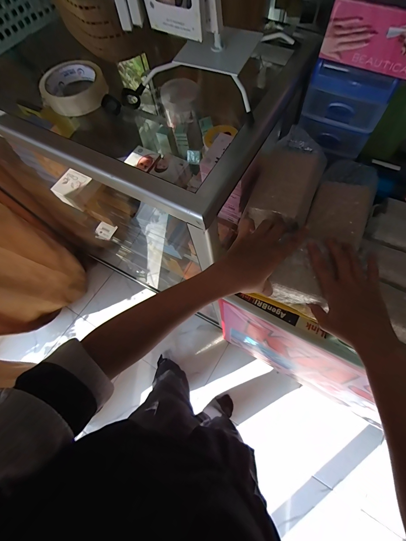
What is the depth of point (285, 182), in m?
0.39
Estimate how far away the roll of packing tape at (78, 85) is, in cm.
40.0
